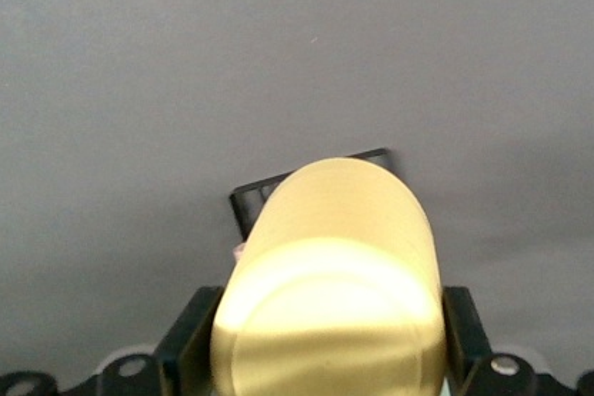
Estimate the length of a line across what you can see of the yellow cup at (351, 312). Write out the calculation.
Actual size ≈ 5.3 cm
Endpoints: (217, 312), (441, 312)
Apparent size = 441 − 217 = 224 px
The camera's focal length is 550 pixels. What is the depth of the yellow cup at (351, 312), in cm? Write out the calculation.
Distance from the camera = focal length × actual size ÷ apparent size = 550 × 5.3 ÷ 224 = 13.0 cm
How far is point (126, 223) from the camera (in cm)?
45.7
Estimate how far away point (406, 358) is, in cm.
12.6
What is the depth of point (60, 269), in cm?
46.8
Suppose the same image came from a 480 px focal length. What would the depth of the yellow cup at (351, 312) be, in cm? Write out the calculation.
Distance from the camera = focal length × actual size ÷ apparent size = 480 × 5.3 ÷ 224 = 11.4 cm
